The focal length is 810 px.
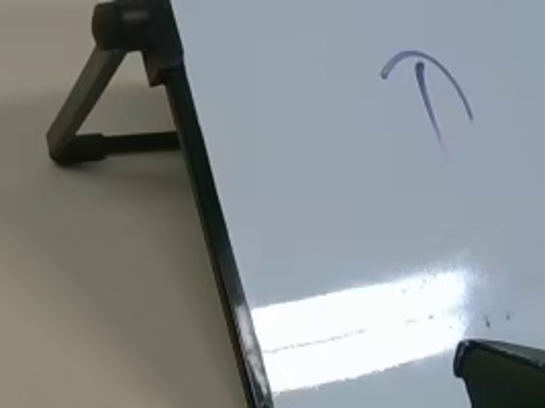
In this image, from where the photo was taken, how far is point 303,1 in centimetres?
23.6

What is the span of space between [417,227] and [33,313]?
103mm

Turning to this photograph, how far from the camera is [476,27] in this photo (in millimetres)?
256

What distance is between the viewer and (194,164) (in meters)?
0.202

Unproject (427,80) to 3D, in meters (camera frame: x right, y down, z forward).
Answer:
(0.042, -0.033, 0.240)

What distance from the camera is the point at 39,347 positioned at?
0.199m

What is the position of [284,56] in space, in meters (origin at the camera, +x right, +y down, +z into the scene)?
(0.002, -0.039, 0.226)

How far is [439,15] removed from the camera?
0.827 ft

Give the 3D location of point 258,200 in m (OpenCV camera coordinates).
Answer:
(-0.004, 0.000, 0.205)

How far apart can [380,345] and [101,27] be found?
0.354ft

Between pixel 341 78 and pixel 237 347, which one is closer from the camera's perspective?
pixel 237 347

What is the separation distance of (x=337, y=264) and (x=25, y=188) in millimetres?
117

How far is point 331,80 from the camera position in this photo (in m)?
0.228

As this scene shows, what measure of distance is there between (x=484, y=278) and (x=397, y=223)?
0.088 feet

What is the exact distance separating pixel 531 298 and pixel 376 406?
5.6 centimetres

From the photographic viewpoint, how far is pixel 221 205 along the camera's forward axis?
20.0 cm

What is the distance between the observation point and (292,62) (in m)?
0.226

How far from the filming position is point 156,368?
0.202m
